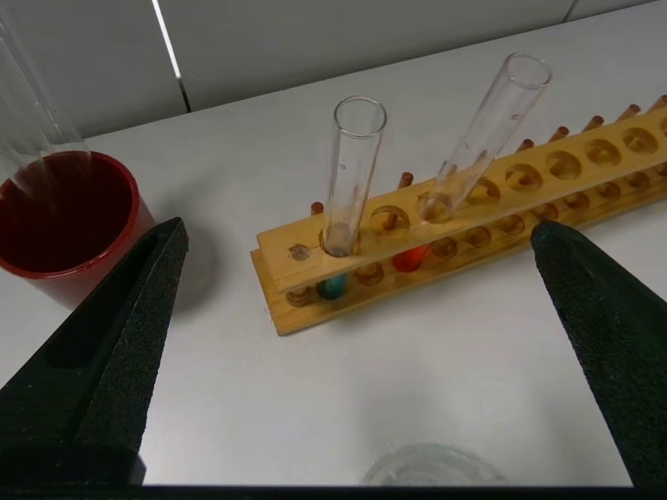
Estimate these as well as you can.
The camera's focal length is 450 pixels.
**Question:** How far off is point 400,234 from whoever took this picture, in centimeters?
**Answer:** 24.9 cm

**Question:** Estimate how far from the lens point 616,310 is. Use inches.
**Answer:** 3.5 in

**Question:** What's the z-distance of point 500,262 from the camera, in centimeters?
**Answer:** 33.9 cm

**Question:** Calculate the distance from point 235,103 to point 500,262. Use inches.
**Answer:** 10.3 in

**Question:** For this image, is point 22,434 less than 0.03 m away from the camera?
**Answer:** no

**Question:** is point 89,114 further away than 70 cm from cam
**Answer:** no

